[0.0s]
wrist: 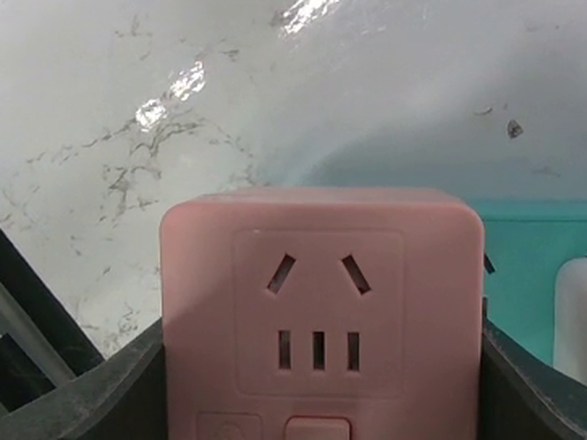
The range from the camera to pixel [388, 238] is eleven centimetres.
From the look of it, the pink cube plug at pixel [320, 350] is twelve centimetres from the camera.
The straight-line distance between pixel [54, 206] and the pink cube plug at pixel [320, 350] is seventeen centimetres.
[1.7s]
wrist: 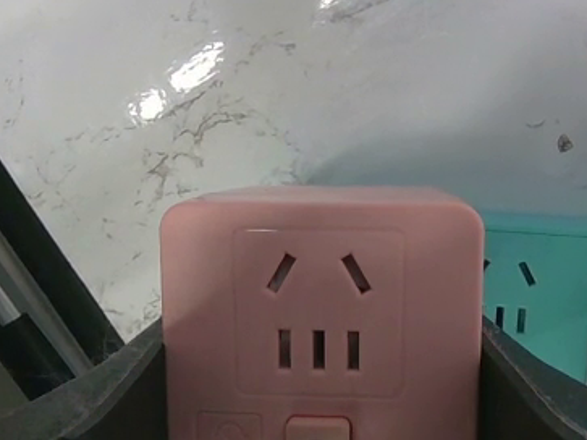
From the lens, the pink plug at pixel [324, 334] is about twelve centimetres away.
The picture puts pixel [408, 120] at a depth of twenty-one centimetres.
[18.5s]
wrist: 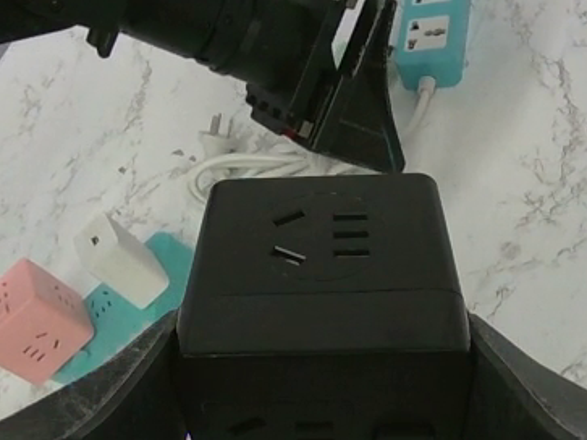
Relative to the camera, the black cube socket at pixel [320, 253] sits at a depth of thirteen centimetres.
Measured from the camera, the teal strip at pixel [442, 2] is fifty-one centimetres away.
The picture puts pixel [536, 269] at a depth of forty-one centimetres.
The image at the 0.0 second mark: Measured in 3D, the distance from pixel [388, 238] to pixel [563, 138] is eleven centimetres.
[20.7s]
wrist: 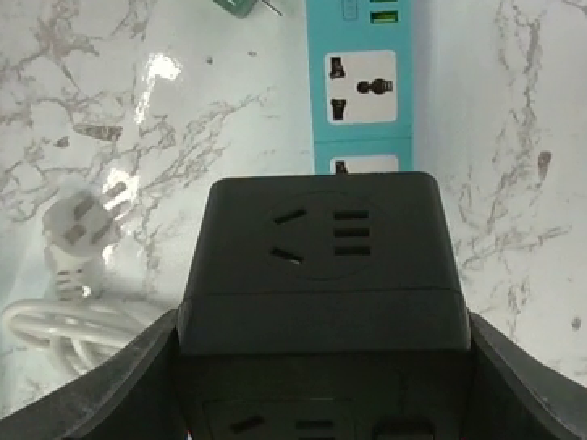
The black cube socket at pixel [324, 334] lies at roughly twelve centimetres from the camera.
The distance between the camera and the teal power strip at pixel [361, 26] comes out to thirty centimetres.
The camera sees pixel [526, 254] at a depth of thirty-four centimetres.
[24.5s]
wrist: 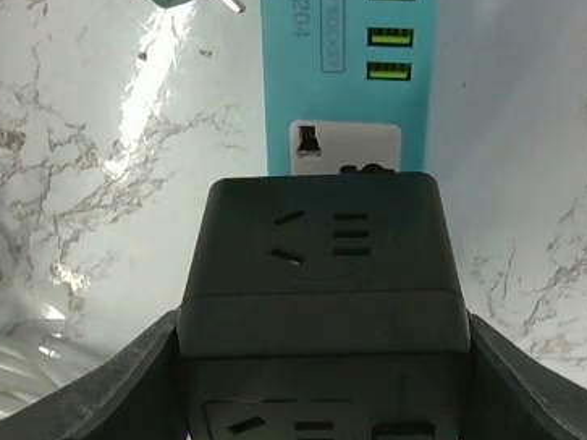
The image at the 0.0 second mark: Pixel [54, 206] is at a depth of twenty-five centimetres.
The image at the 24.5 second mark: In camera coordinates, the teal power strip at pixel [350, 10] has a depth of seventeen centimetres.
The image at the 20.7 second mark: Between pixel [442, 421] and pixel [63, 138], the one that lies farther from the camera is pixel [63, 138].
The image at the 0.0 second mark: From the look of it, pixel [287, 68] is twenty-one centimetres from the camera.
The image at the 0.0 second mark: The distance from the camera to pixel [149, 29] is twenty-two centimetres.
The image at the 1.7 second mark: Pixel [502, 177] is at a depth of twenty-one centimetres.
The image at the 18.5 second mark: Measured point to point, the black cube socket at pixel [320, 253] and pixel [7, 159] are sixty-five centimetres apart.
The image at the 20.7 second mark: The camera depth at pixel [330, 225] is fourteen centimetres.
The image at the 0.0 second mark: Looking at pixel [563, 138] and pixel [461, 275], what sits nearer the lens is pixel [461, 275].
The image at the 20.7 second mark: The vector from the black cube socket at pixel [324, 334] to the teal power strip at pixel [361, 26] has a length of twenty-one centimetres.
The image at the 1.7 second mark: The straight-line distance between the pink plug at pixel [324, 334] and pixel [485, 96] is twelve centimetres.
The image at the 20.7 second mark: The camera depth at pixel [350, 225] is fourteen centimetres.
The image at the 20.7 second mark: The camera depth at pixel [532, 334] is thirty-five centimetres.
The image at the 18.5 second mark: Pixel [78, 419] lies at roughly nine centimetres from the camera.
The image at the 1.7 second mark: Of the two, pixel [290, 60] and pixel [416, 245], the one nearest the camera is pixel [416, 245].
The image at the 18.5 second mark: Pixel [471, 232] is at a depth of forty-four centimetres.
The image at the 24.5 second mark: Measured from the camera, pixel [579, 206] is twenty-one centimetres away.
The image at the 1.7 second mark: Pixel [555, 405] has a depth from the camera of nine centimetres.
